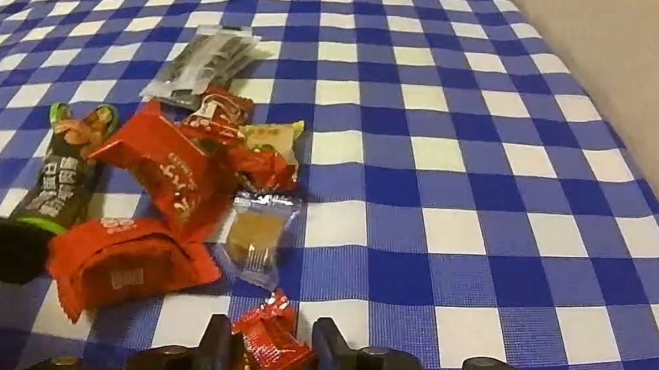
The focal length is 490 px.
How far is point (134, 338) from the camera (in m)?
0.184
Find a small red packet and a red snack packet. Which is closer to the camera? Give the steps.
Small red packet: pixel (190, 185), depth ≈ 21.3 cm
Red snack packet: pixel (106, 262), depth ≈ 17.8 cm
Compare the depths: 17.8 < 21.3
Closer: red snack packet
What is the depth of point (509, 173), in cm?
24.1
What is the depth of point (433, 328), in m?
0.181
